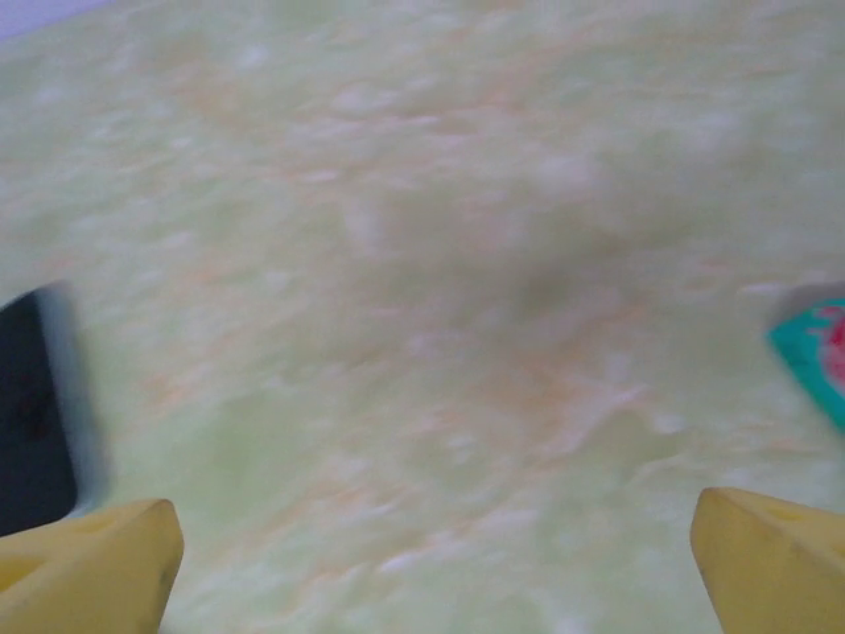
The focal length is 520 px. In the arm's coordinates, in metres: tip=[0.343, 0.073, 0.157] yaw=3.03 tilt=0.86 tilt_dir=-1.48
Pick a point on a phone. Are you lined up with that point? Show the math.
Phone: at (50, 465)
Spot straight below the gripper: (515, 528)
Offset right in the image ≈ -0.241 m
Offset up in the image ≈ 0.036 m
Image right, in the arm's axes = (cos(yaw), sin(yaw)) = (cos(3.03), sin(3.03)) = (-0.994, 0.111)
Image up, in the arm's axes = (-sin(yaw), cos(yaw)) = (-0.111, -0.994)
Move = offset right × image right + offset up × image up = -0.241 × (-0.994, 0.111) + 0.036 × (-0.111, -0.994) = (0.236, -0.063) m
Target = tip + move = (0.343, 0.073) + (0.236, -0.063) = (0.579, 0.010) m
Length of the move = √(0.236² + (-0.063)²) = 0.244 m
Lined up (within 0.02 m)? 0.244 ≥ 0.02, so no
